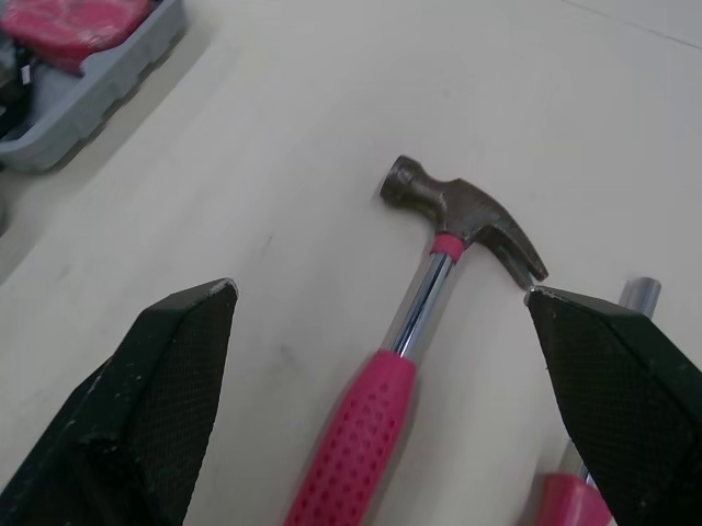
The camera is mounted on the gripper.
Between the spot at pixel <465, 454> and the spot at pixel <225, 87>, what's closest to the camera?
the spot at pixel <465, 454>

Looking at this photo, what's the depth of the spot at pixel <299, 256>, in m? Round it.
0.17 metres

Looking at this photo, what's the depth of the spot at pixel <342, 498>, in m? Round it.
0.13 metres

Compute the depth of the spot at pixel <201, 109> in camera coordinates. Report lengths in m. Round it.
0.19 metres

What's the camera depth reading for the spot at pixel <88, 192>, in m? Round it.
0.17 metres

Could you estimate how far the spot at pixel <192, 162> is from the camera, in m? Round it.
0.18 metres

